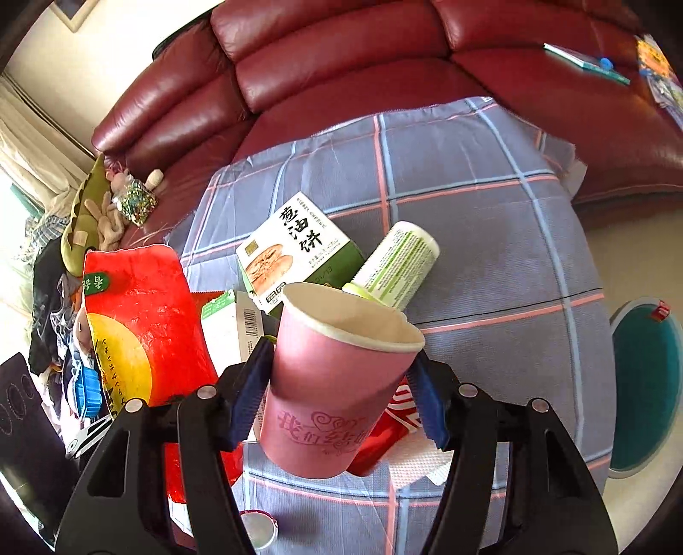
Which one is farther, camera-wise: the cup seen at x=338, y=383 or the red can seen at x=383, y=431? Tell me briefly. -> The red can, I'd say.
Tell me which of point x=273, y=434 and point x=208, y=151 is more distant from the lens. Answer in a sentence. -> Point x=208, y=151 is the farther one.
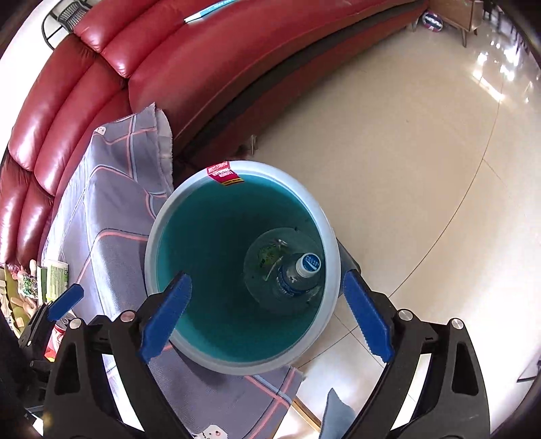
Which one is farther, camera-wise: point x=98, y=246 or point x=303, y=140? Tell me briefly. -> Point x=303, y=140, I'd say.
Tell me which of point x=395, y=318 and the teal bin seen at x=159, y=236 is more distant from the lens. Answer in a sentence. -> The teal bin seen at x=159, y=236 is the farther one.
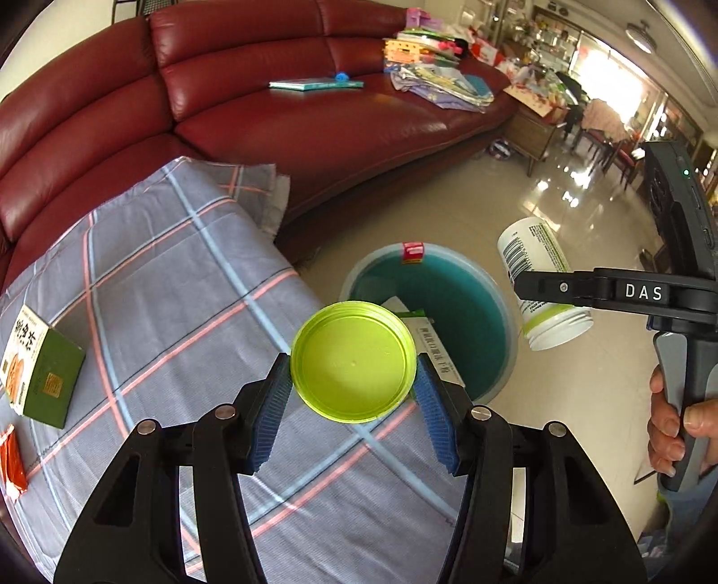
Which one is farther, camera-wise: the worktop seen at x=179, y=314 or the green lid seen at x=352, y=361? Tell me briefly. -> The worktop, I'd say.
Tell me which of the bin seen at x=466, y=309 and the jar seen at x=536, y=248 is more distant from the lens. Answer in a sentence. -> The bin is the farther one.
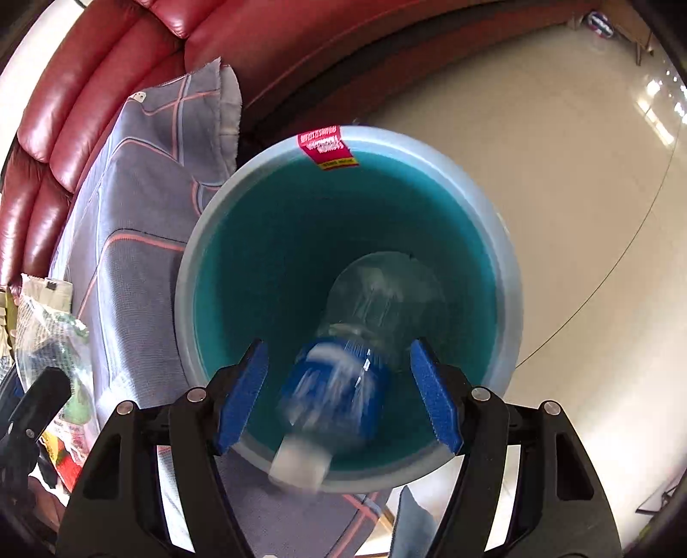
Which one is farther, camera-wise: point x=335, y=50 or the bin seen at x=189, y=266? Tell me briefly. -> Point x=335, y=50, I'd say.
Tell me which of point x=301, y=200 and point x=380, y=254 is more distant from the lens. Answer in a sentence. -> Point x=380, y=254 is the farther one.
